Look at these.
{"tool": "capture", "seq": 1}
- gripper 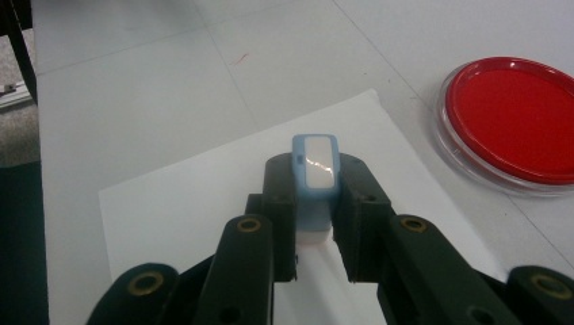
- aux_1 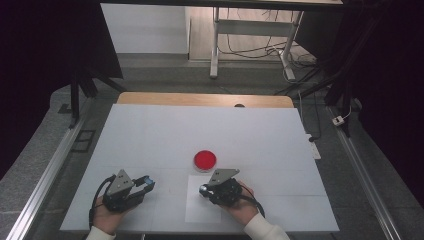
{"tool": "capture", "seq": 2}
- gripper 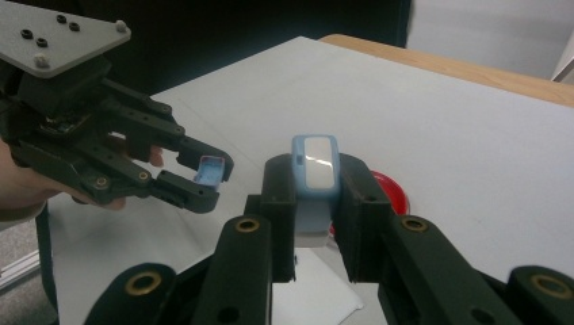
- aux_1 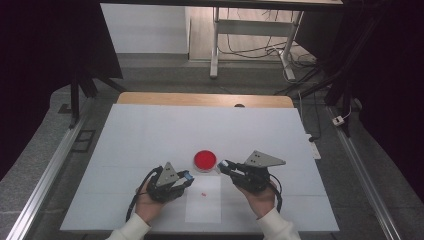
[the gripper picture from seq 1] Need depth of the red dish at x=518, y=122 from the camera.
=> Roughly 0.144 m from the viewpoint.
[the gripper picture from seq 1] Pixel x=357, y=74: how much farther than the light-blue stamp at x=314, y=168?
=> That's about 0.100 m.
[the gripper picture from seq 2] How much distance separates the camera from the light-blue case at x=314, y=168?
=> It's about 0.080 m away.
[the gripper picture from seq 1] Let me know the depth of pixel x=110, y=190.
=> Somewhere near 0.140 m.
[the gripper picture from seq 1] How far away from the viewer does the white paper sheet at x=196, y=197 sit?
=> 0.139 m.
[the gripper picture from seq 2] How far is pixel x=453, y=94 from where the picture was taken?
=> Its depth is about 0.372 m.
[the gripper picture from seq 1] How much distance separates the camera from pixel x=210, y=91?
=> Looks like 0.171 m.
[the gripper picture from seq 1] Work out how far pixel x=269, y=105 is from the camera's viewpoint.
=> Its depth is about 0.166 m.
